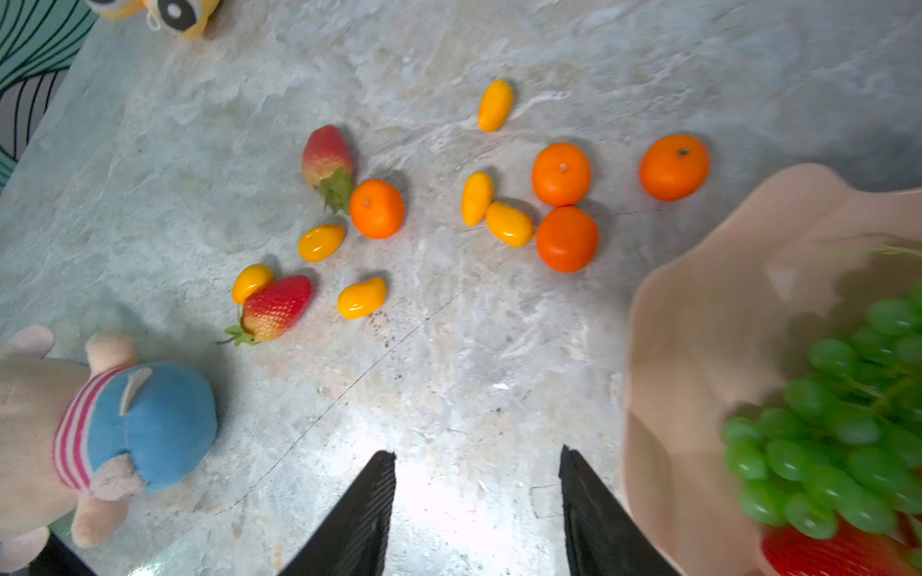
The Euclidean distance from the gripper fingertips to the peach fruit bowl seen at (709,318) is 190 millimeters.
The along-axis distance from the fingertips to the strawberry seen at (838,553) works out to 24 millimeters.
For alignment with the strawberry seen at (838,553), the direction of travel is right.
For the jaws to point directly at the strawberry seen at (838,553), the camera frame direction is down.
